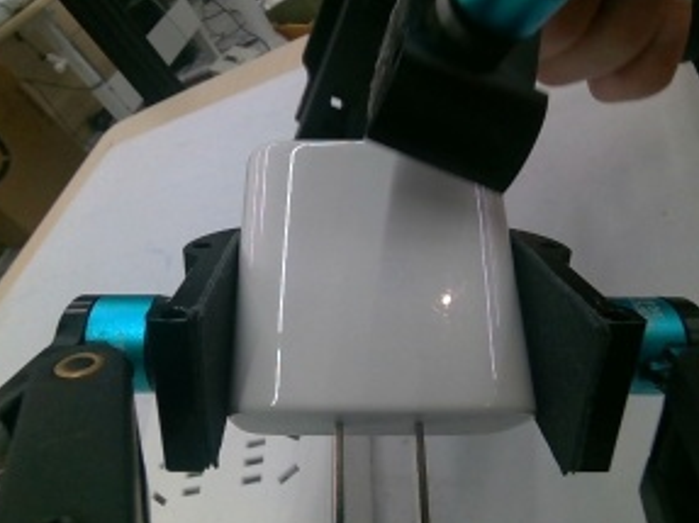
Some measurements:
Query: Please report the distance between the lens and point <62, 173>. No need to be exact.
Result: 257 cm.
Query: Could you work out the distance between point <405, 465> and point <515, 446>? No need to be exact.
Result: 4 cm.
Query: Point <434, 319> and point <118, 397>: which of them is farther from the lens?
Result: Point <434, 319>.
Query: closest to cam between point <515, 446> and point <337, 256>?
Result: Point <337, 256>.
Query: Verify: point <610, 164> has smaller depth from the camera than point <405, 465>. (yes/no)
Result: No.
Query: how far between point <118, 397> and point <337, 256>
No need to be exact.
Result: 4 cm.
